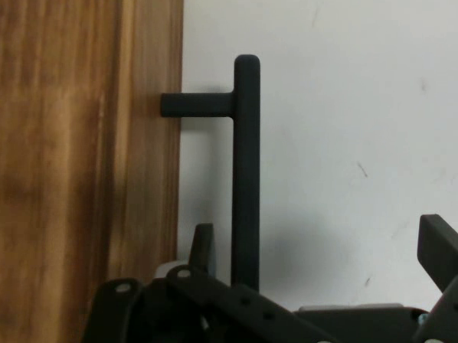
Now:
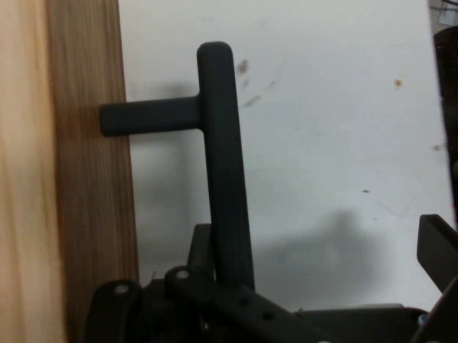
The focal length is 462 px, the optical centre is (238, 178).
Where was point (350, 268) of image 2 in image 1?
out of view
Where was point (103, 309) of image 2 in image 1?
on the gripper
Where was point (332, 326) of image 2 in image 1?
on the gripper
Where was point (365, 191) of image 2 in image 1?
out of view
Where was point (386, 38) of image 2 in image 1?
out of view
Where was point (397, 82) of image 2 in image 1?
out of view
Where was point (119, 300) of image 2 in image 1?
on the gripper
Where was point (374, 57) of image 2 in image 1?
out of view
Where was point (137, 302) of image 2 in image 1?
on the gripper
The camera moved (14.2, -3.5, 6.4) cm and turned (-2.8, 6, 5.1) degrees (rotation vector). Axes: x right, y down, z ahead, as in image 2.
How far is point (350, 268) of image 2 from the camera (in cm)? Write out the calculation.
In image 1: out of view, so can't triangulate
Depth ≈ 23.4 cm
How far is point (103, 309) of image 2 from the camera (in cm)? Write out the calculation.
In image 1: it moves with the camera, so can't triangulate
Depth ≈ 11.8 cm
